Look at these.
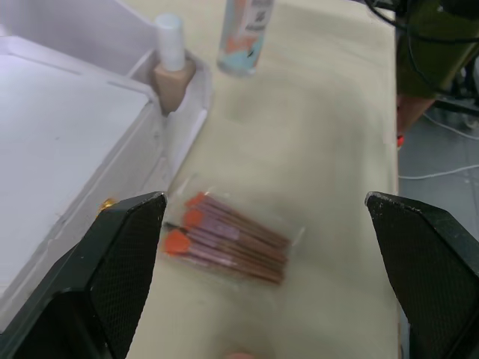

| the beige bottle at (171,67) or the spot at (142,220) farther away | the beige bottle at (171,67) |
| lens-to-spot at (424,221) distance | 2.8 inches |
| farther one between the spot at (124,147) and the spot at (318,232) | the spot at (318,232) |
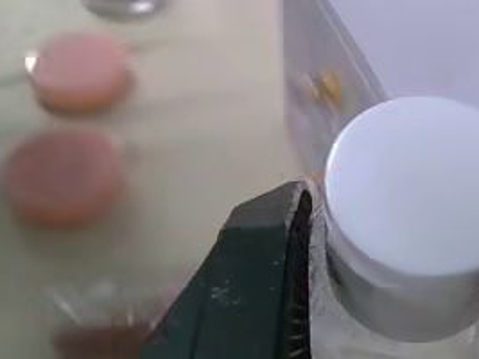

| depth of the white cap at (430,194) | 2.9 inches |
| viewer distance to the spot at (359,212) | 2.9 inches |
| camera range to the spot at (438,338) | 3.3 inches |
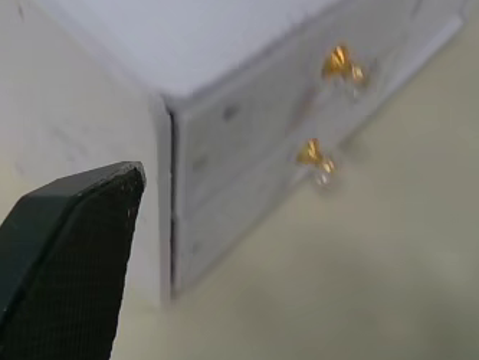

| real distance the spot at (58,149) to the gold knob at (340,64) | 4.1 inches |
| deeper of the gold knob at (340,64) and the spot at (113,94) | the gold knob at (340,64) |
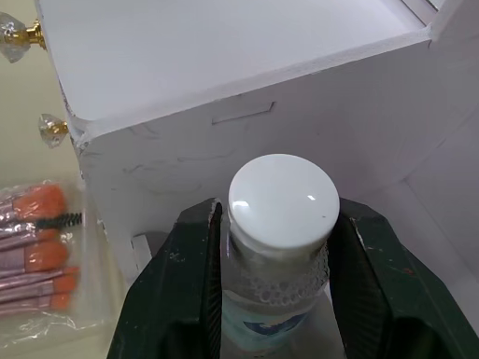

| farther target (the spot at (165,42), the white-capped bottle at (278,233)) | the spot at (165,42) |
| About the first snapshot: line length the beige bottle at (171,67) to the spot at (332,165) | 7.9 inches |
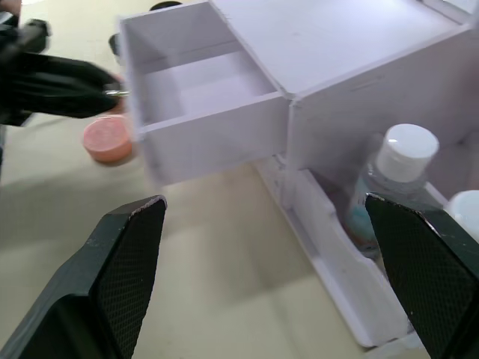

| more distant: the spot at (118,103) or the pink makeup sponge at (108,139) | the pink makeup sponge at (108,139) |
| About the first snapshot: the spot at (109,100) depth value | 7.6 inches |
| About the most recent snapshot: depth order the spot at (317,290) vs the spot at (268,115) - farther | the spot at (317,290) |
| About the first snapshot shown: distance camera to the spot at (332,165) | 13.1 inches |
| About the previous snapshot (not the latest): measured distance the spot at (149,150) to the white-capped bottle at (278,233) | 1.7 inches |
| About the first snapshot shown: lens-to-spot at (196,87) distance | 11.8 inches |
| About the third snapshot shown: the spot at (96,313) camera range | 3.2 inches |
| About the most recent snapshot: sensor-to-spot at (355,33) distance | 6.7 inches |
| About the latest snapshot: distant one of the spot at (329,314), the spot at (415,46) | the spot at (329,314) |
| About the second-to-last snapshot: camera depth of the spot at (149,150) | 3.7 inches |
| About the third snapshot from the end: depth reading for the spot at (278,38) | 6.5 inches |
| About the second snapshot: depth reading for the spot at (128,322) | 11.9 inches |
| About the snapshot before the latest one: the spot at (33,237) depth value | 7.0 inches |
